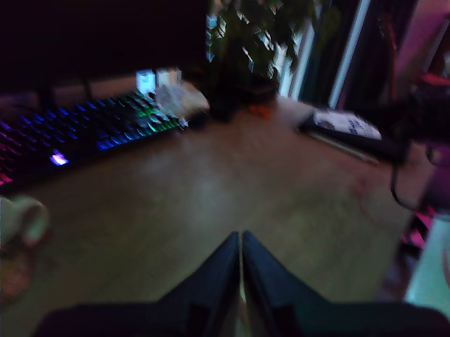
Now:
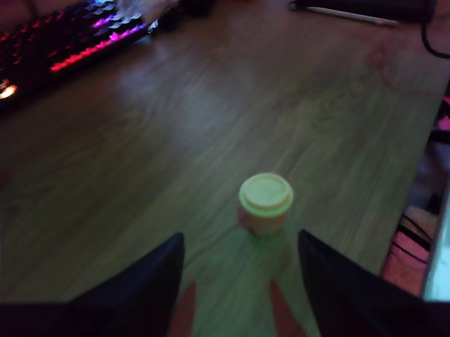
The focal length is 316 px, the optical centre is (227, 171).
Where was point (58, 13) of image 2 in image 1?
[112, 100]
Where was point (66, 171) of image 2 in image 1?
[98, 239]
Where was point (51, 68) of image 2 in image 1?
[100, 146]
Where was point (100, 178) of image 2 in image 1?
[126, 250]
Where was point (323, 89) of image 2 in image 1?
[313, 207]
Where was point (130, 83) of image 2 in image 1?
[159, 170]
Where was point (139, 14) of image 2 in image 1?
[176, 112]
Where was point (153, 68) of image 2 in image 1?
[179, 160]
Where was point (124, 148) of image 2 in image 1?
[148, 227]
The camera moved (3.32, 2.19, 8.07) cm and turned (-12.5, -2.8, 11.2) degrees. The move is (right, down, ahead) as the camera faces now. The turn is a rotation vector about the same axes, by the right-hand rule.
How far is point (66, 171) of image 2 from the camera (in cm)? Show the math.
Same point in image 1: (98, 239)
Lens distortion: small
Without the rotation = (98, 239) rotated by (12.5, 2.8, -11.2) degrees = (127, 190)
Shift in x = 127 - 66 = 61 px
Pixels from centre = 127 - 227 = -100 px
Depth = (focal length · move right - pixels from centre · move ahead) / shift = (316 · 3.32 - (-100) · 8.07) / 61 = (1049.12 - (-807)) / 61 = 1856.12 / 61 = 30.4 cm
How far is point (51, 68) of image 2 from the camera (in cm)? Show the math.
Same point in image 1: (100, 146)
Lens distortion: small
Without the rotation = (100, 146) rotated by (12.5, 2.8, -11.2) degrees = (104, 100)
Shift in x = 104 - 51 = 53 px
Pixels from centre = 104 - 227 = -123 px
Depth = (focal length · move right - pixels from centre · move ahead) / shift = (316 · 3.32 - (-123) · 8.07) / 53 = (1049.12 - (-992.61)) / 53 = 2041.73 / 53 = 38.5 cm
